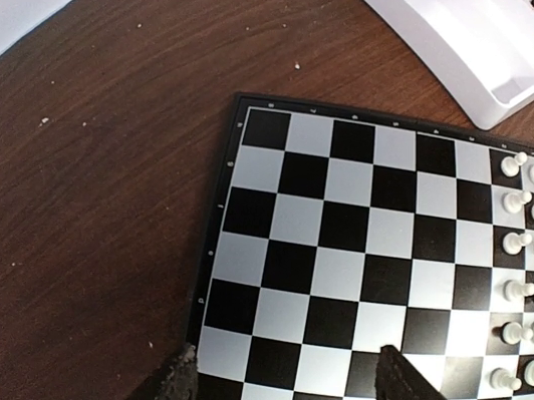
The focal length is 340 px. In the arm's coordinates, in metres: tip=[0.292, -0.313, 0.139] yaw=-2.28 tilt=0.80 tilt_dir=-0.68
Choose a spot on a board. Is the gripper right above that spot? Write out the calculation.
Board: pixel (358, 223)
Spot straight below the gripper: (291, 338)
Offset right in the image ~ 0.043 m
Offset up in the image ~ 0.074 m
Image right, in the arm's axes = (cos(yaw), sin(yaw)) = (cos(-2.28), sin(-2.28)) = (-0.651, -0.759)
Image up, in the arm's axes = (-sin(yaw), cos(yaw)) = (0.759, -0.651)
Move = offset right * image right + offset up * image up = 0.043 * (-0.651, -0.759) + 0.074 * (0.759, -0.651) = (0.028, -0.081) m
Target = tip + move = (0.292, -0.313) + (0.028, -0.081) = (0.320, -0.394) m
Distance to move = sqrt(0.028**2 + (-0.081)**2) = 0.086 m
Lined up (within 0.02 m)? 0.086 >= 0.02, so no
